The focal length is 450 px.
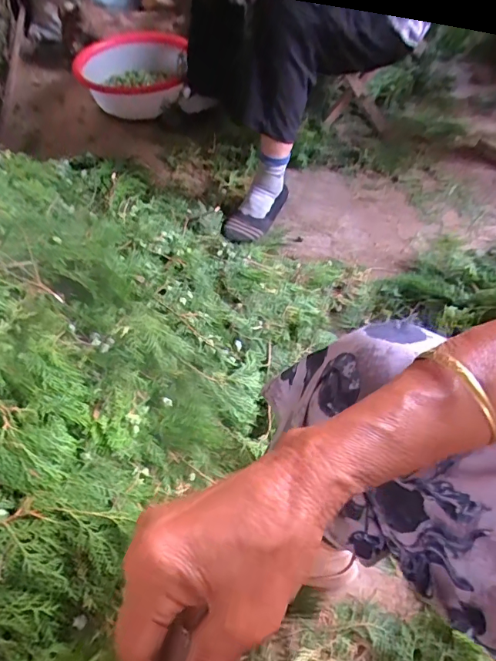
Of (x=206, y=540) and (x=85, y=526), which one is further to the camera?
(x=85, y=526)

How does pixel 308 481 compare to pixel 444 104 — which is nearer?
pixel 308 481

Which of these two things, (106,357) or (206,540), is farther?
(106,357)

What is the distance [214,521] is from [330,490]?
5.4 cm

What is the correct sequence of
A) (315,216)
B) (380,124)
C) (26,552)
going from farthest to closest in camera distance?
1. (380,124)
2. (315,216)
3. (26,552)

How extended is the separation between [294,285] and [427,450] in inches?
26.27

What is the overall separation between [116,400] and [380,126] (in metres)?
1.03

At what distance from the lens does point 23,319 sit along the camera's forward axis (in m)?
0.61

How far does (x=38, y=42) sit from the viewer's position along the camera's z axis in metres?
1.55

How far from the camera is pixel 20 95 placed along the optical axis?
1.32m

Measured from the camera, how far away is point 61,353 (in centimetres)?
62.9

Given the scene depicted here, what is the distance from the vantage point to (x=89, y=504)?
543 millimetres

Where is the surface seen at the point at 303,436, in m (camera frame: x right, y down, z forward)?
(0.029, 0.054, 0.232)

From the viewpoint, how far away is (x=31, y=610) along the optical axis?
489 mm

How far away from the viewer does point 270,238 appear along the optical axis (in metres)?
1.00

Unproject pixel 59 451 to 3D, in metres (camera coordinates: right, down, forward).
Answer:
(-0.228, 0.146, 0.549)

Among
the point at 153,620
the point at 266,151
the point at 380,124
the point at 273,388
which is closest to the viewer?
the point at 153,620

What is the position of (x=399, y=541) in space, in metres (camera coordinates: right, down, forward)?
(0.108, 0.151, 0.322)

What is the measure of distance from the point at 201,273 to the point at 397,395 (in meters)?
0.58

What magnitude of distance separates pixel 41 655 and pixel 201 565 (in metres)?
0.47

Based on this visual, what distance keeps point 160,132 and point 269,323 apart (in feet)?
2.47

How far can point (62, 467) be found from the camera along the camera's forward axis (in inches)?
21.44

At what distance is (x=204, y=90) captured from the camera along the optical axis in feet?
3.77
